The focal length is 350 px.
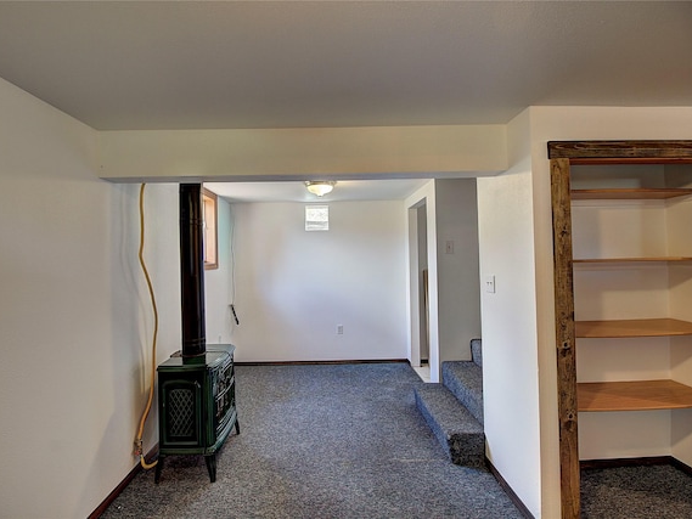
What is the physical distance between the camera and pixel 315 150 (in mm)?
2069

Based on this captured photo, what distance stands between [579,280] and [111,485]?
3.17 m

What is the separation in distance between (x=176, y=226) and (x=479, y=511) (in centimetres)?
306

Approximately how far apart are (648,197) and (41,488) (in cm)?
367

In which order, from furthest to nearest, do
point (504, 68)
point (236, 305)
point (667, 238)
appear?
point (236, 305), point (667, 238), point (504, 68)

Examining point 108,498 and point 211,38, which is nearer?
point 211,38

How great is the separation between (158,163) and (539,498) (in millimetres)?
2757

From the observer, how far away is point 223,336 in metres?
4.52

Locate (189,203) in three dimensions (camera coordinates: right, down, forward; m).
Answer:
(-1.13, -0.40, 2.49)

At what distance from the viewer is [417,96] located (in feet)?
5.56

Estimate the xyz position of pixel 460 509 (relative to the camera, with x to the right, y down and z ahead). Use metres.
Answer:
(0.65, 1.42, 2.03)

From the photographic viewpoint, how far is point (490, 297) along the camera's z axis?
2.39 meters

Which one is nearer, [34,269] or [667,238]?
[34,269]

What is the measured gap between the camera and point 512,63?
1442 mm

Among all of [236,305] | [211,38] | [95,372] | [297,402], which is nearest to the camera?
[211,38]

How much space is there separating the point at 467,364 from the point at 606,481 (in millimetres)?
1359

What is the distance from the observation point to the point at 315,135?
2072mm

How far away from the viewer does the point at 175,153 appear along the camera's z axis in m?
2.04

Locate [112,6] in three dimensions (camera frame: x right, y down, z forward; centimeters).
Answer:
(-69, -75, 101)

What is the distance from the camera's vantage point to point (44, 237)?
1609mm

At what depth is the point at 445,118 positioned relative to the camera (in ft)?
6.58

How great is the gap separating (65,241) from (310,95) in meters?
1.44

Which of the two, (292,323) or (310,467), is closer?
(310,467)
